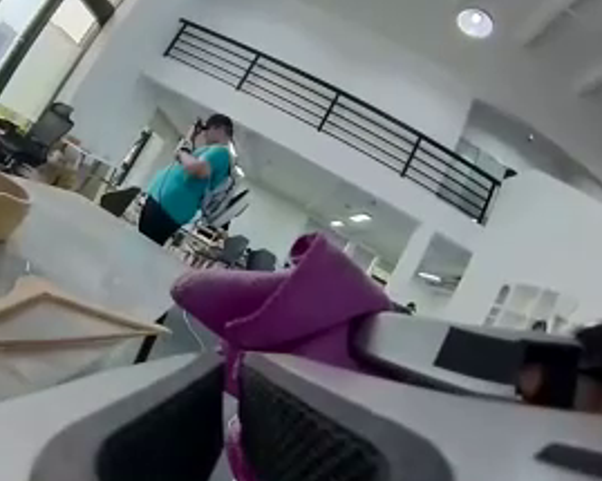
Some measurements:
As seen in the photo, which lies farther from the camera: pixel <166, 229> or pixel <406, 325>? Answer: Pixel <166, 229>
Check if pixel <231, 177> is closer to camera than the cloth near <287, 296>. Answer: No
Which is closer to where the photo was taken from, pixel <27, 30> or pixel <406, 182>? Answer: Pixel <27, 30>
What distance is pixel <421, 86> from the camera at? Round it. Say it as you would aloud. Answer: Five hundred forty-seven centimetres
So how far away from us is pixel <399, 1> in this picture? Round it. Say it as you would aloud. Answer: Five hundred thirty-eight centimetres
